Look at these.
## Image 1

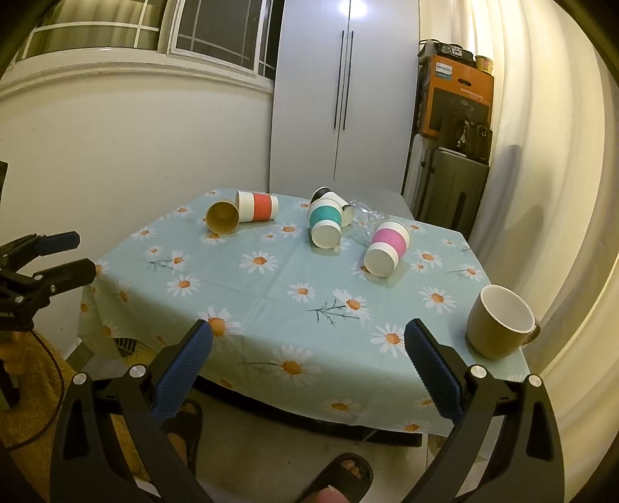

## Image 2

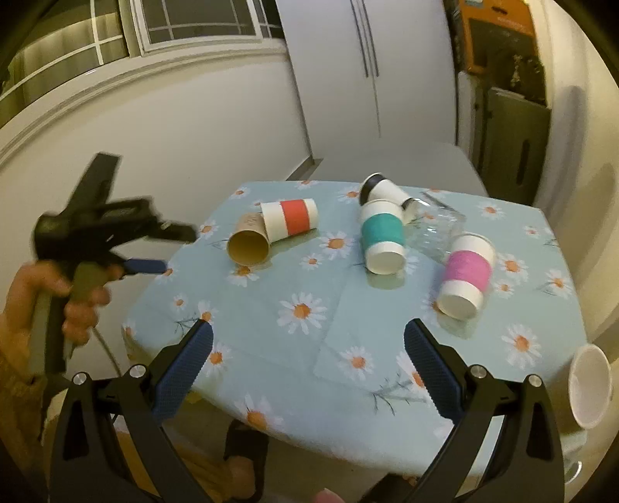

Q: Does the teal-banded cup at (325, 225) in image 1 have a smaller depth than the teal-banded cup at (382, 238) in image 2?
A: No.
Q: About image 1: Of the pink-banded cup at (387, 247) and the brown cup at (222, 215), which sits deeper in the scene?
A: brown cup
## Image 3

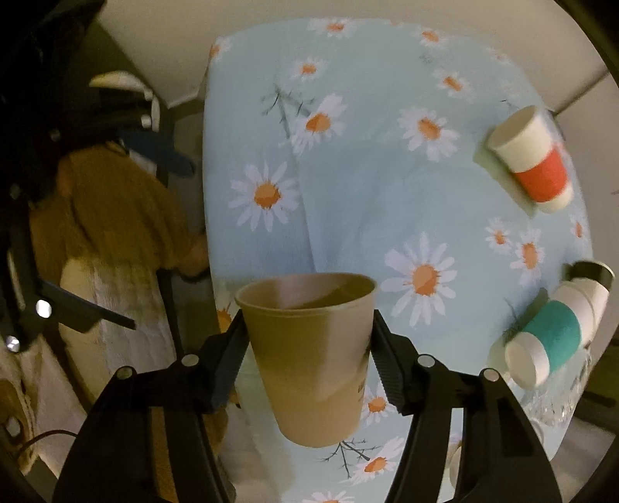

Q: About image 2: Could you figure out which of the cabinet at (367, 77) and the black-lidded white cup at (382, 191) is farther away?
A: cabinet
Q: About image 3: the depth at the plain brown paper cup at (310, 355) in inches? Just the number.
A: 3.3
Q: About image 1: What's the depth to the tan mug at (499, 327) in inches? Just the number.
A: 7.9
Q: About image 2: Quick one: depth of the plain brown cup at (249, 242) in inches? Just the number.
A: 14.9
